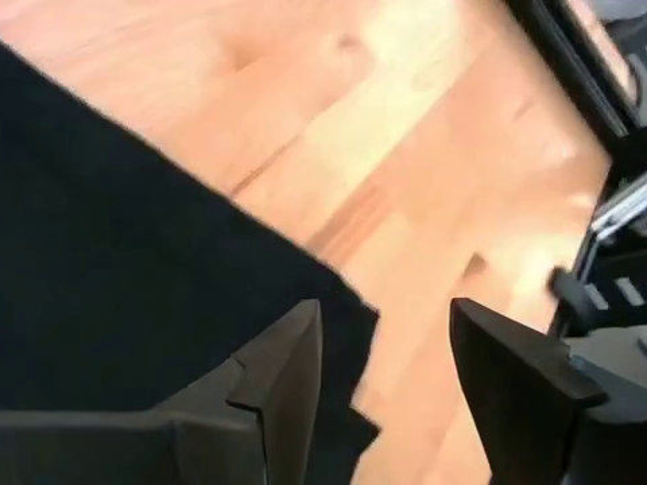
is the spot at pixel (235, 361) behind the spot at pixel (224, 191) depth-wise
No.
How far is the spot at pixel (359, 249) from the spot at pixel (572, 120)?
About 12.8 inches.
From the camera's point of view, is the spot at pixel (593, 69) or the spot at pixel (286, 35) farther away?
The spot at pixel (593, 69).
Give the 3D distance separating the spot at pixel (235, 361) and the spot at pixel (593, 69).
About 20.2 inches.
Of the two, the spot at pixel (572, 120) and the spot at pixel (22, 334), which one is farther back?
The spot at pixel (572, 120).
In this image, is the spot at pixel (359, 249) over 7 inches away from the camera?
Yes.
